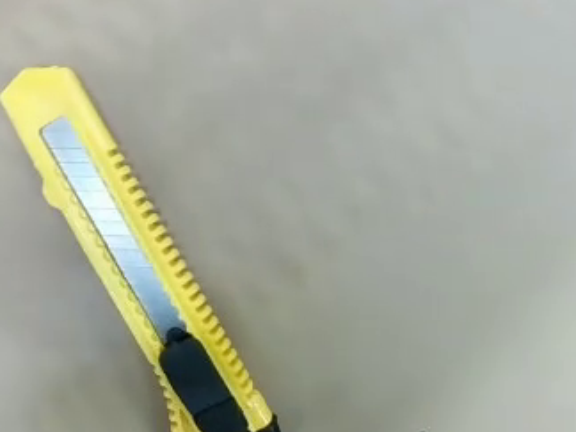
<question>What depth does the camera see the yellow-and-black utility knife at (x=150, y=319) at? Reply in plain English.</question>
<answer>The estimated depth of the yellow-and-black utility knife at (x=150, y=319) from the camera is 0.184 m.</answer>
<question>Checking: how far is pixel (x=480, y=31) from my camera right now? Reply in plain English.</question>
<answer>As far as I can tell, pixel (x=480, y=31) is 0.188 m from the camera.</answer>
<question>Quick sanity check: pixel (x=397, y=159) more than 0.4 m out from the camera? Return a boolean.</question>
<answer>false</answer>
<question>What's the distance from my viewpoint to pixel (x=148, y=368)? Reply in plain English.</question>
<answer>From where the picture was taken, pixel (x=148, y=368) is about 0.194 m away.</answer>
